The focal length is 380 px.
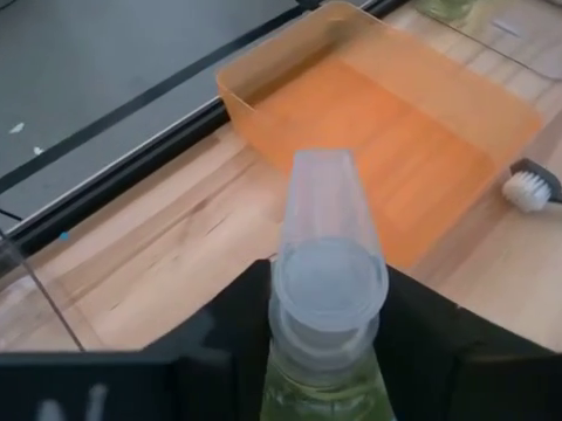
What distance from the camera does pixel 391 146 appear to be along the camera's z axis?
397 millimetres

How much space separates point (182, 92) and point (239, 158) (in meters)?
1.39

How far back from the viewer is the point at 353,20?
421mm

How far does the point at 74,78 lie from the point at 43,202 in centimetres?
65.3

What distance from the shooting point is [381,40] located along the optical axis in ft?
1.35

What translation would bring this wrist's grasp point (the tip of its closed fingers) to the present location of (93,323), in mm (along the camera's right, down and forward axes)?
(-166, 73, 201)

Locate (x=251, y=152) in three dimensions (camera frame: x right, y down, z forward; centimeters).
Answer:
(-3.1, -6.0, 39.7)

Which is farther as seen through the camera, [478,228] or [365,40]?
[365,40]

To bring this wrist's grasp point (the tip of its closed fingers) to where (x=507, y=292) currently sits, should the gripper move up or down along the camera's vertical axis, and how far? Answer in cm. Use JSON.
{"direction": "down", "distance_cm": 5.0}

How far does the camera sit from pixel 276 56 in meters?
0.41

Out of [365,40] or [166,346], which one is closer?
[166,346]

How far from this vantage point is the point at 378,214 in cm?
35.6

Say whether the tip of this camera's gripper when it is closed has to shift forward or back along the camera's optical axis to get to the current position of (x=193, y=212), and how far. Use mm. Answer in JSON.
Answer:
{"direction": "forward", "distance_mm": 253}

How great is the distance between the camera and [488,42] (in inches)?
18.83

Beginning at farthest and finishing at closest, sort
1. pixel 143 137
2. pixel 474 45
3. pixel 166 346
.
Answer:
pixel 143 137, pixel 474 45, pixel 166 346

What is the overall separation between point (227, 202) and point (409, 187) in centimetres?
17.8

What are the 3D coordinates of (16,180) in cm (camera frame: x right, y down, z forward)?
(-98.8, -11.2, 142.0)

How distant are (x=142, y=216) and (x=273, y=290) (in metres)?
0.30

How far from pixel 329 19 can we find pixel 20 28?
2.10m

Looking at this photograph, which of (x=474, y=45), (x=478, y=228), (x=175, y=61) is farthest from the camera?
(x=175, y=61)

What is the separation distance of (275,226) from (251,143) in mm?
100

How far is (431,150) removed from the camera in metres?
0.39

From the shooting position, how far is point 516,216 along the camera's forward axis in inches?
13.86

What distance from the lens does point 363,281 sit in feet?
0.28

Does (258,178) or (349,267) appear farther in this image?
(258,178)

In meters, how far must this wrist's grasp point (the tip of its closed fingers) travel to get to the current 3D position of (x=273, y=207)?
0.26

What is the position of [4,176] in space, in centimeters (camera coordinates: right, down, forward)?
(-104.6, -13.1, 143.3)
